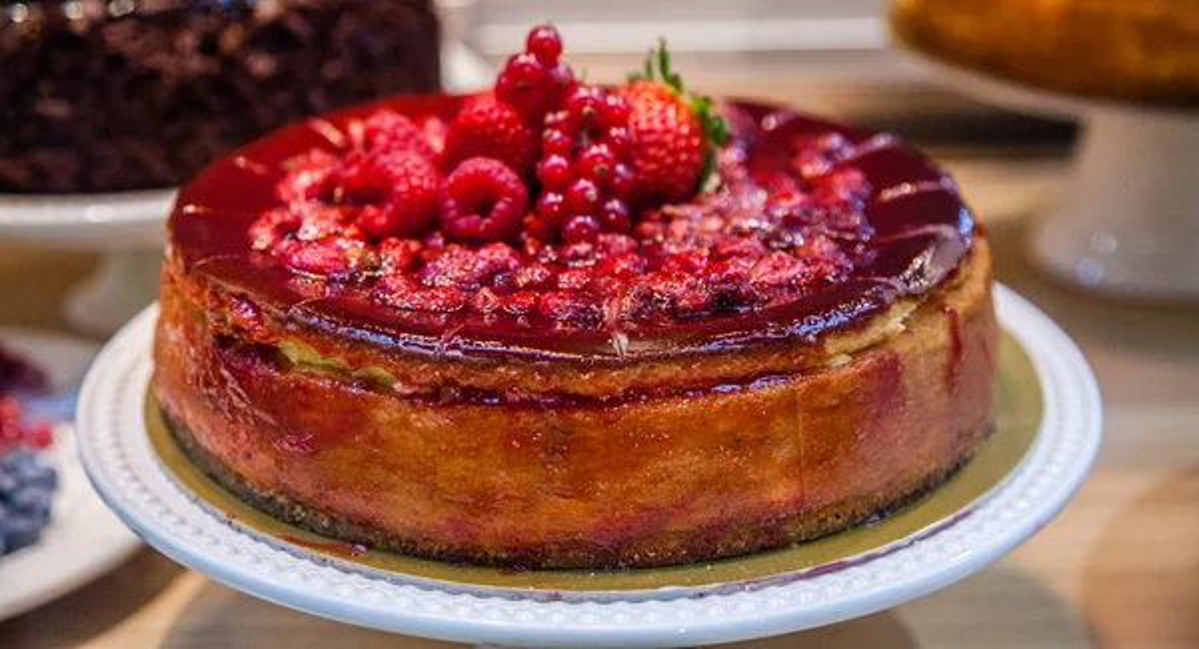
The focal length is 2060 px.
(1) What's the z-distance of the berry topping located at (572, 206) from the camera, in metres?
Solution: 0.601 metres
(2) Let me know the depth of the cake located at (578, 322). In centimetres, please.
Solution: 55.1 centimetres
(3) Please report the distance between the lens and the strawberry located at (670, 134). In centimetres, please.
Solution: 61.5 centimetres
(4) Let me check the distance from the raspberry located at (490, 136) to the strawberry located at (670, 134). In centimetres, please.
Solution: 5.4 centimetres
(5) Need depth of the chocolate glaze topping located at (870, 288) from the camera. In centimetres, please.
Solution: 56.8 centimetres
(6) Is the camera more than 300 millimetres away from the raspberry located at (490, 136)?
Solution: yes
